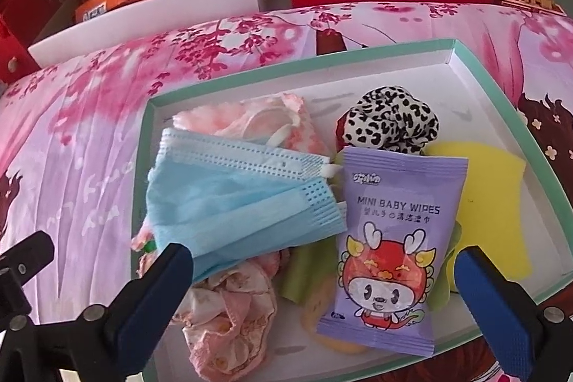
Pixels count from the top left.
To centre the tray at <441, 73> in the next shot, should the wrist yaw right or left?
right
Would the tray at <441, 73> mostly fit inside a crop of the image's left half?
no
